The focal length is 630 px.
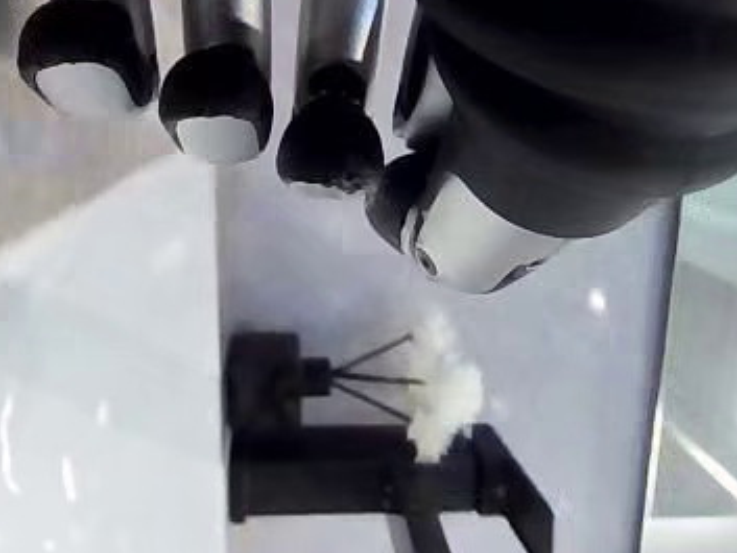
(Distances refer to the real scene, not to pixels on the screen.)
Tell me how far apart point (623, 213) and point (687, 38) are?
0.032 metres

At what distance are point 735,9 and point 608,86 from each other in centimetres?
1.1

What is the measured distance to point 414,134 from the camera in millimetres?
105

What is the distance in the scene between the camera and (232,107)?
10.4cm

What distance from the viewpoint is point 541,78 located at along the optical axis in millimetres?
62

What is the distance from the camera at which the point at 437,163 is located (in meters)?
0.097

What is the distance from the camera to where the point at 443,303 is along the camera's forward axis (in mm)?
465

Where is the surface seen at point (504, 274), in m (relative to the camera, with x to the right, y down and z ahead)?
(0.022, -0.001, 0.110)

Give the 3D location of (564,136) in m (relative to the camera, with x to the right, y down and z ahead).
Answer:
(0.020, -0.015, 0.068)

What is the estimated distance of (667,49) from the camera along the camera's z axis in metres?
0.055

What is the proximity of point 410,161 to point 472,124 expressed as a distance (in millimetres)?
35

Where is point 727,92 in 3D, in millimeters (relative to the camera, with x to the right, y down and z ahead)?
(30, -16, 56)

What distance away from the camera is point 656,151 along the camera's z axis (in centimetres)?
6.7

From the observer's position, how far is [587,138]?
0.221 feet

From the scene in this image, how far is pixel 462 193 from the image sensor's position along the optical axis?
9.2cm
